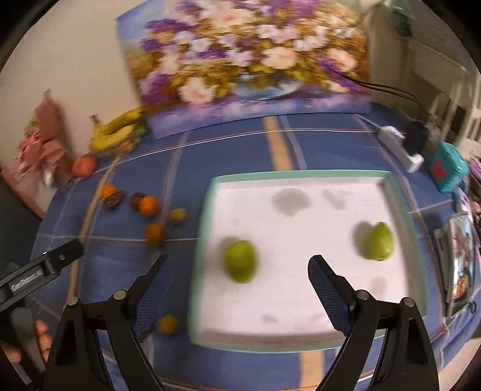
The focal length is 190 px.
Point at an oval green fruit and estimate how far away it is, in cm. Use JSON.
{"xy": [239, 258], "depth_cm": 19.3}
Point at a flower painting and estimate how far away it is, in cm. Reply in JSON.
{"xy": [204, 63], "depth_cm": 31.2}
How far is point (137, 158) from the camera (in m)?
0.410
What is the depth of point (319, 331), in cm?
16.0
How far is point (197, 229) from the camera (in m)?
0.266
